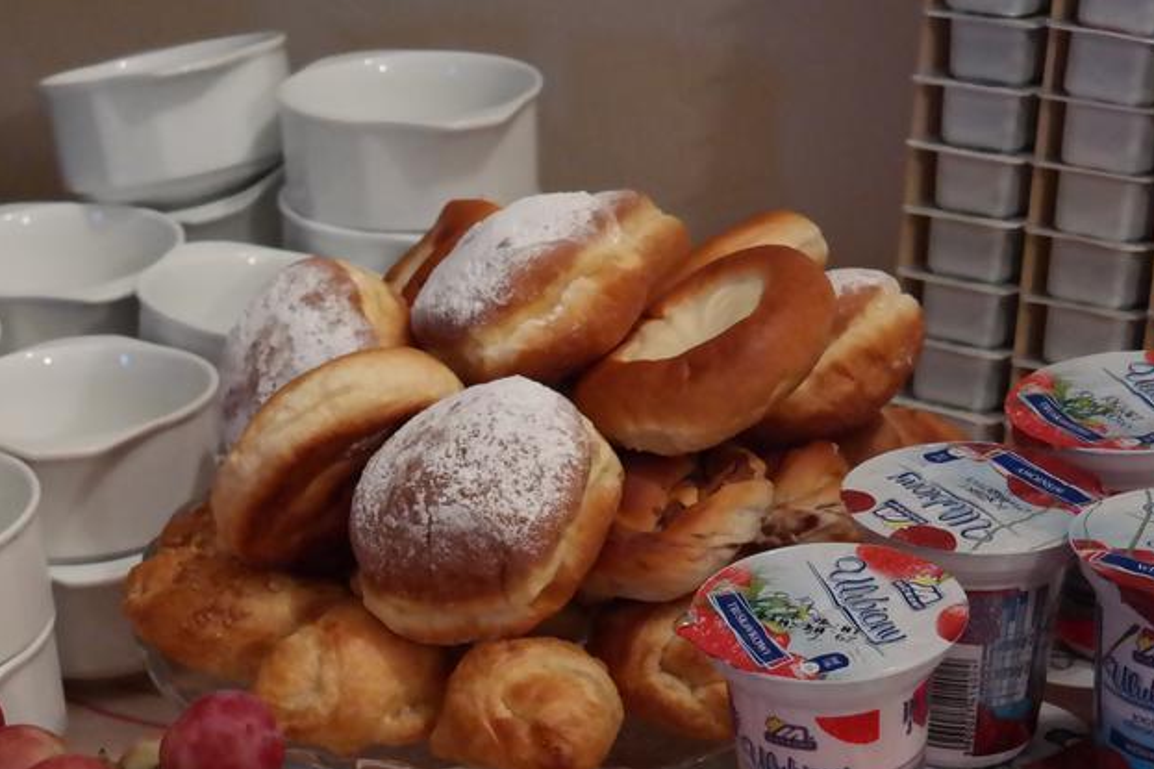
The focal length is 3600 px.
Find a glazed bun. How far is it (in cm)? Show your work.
Position in the image: (547, 284)
Edge pixels: (419, 341), (682, 223)
Span in the image = √((682 − 419)² + (341 − 223)²) = 288 px
True span ≈ 8.9 cm
Distance from the camera = focal length × true span / span in the image = 3600 × 8.9 / 288 = 111.2 cm
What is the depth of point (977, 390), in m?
1.257
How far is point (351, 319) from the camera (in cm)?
114.7
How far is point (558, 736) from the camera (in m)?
1.040
